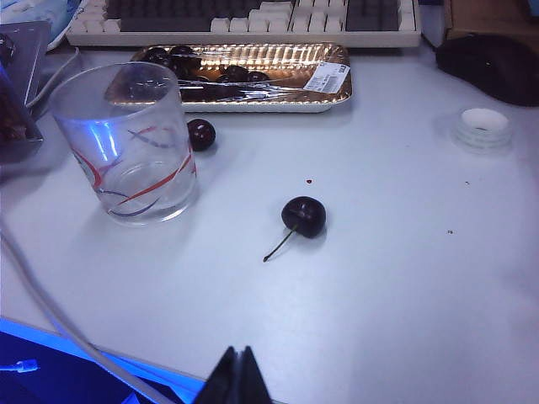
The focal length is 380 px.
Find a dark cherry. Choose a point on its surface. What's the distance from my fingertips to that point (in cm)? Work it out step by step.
Where the fingertips would meet: pixel (238, 349), depth ≈ 9.6 cm
Dark cherry: pixel (200, 130), depth ≈ 33.1 cm
Forward = object depth - fingertip depth = 33.1 - 9.6 = 23.5 cm
Right of the fingertips ≈ -5.4 cm
Down from the fingertips ≈ -9.8 cm
Straight-line distance = √(forward² + right² + down²) = √(23.5² + (-5.4)² + (-9.8)²) = 26.0 cm
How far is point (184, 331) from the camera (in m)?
0.218
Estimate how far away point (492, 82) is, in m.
0.374
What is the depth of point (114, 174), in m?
0.244
